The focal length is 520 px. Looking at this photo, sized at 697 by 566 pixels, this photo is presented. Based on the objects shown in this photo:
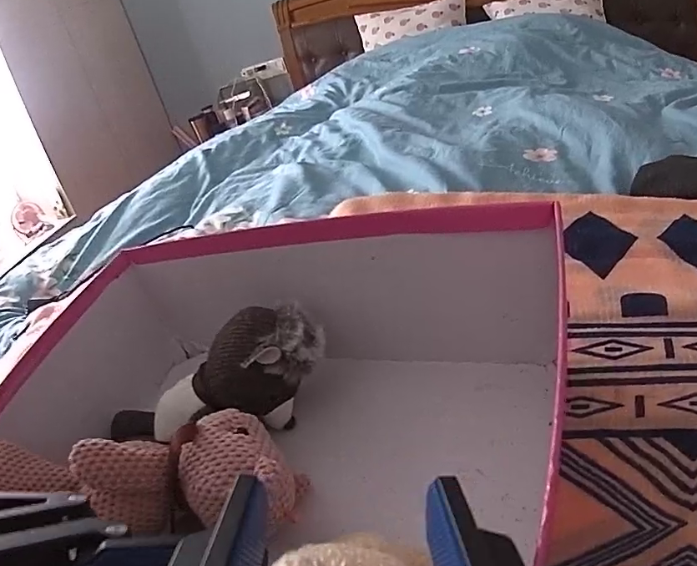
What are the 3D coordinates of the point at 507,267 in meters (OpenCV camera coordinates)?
(0.079, -0.009, 0.249)

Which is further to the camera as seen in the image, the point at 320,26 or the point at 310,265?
the point at 320,26

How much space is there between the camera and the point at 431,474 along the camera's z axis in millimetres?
243

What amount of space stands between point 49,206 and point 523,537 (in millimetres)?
2655

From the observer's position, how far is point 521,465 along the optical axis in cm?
23.1

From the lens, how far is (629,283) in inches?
12.21

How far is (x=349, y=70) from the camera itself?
5.491 feet

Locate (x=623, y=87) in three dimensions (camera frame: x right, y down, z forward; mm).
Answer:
(694, -527, 1117)

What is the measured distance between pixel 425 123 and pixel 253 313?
0.933m

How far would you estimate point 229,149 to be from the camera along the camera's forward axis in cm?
135.5

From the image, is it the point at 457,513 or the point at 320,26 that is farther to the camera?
the point at 320,26

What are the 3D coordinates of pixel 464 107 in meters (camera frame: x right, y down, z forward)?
(0.278, -0.434, 1.182)

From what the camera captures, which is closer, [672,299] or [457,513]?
[457,513]

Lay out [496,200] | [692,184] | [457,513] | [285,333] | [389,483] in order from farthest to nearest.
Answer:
[692,184] → [496,200] → [285,333] → [389,483] → [457,513]

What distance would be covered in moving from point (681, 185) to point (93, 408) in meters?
0.660

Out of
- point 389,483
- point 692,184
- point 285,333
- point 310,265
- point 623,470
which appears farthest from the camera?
point 692,184

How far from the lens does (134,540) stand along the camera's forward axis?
0.427 feet

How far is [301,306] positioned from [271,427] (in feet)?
0.253

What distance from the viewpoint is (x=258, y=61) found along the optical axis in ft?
7.691

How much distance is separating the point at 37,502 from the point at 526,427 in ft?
0.752

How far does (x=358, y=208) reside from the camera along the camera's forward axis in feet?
1.618

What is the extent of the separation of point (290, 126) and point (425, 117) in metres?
0.454

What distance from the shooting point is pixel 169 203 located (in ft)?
3.864
